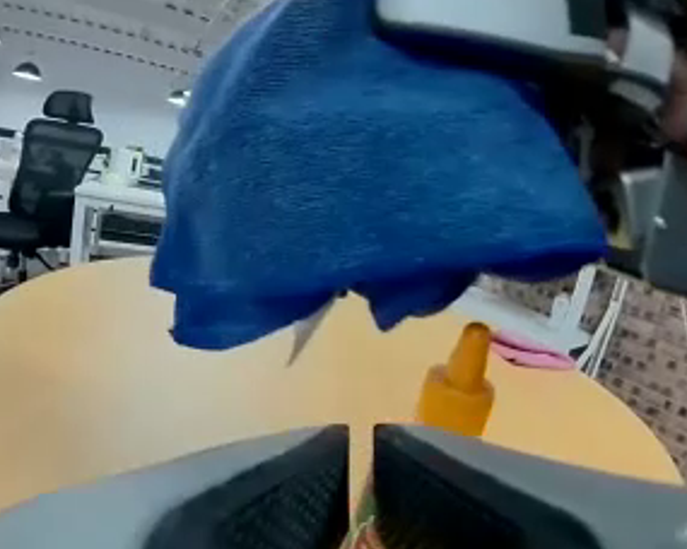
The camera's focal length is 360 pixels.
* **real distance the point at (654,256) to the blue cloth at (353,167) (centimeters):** 12.3
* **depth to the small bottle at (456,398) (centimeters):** 13.9
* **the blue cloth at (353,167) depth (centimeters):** 11.5
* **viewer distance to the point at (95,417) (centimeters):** 27.3
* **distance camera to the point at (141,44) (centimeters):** 444.5
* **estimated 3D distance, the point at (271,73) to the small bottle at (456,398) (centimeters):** 14.3
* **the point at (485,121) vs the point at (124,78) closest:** point at (485,121)
